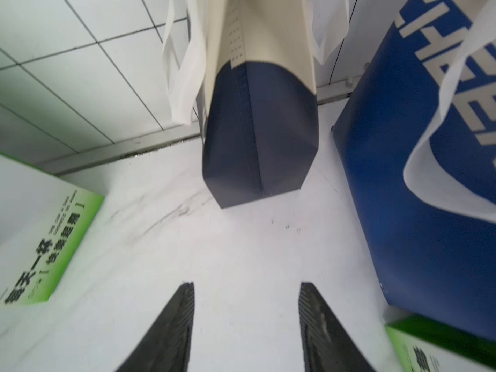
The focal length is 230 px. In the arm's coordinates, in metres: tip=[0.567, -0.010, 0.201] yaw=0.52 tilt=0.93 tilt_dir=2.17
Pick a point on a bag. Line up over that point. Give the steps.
Bag: at (473, 208)
Spot straight below the gripper: (264, 291)
Gap right in the image ≈ 0.114 m
Gap up in the image ≈ 0.038 m
Image right, in the arm's axes = (cos(yaw), sin(yaw)) = (cos(0.52), sin(0.52)) = (0.868, 0.497)
Image up, in the arm's axes = (-sin(yaw), cos(yaw)) = (-0.497, 0.868)
Move = gap right × image right + gap up × image up = 0.114 × (0.868, 0.497) + 0.038 × (-0.497, 0.868) = (0.080, 0.090) m
Goal = tip + move = (0.567, -0.010) + (0.080, 0.090) = (0.647, 0.080) m
Length of the move = √(0.080² + 0.090²) = 0.120 m
Lined up before the move (within 0.02 m)? 0.120 ≥ 0.02, so no
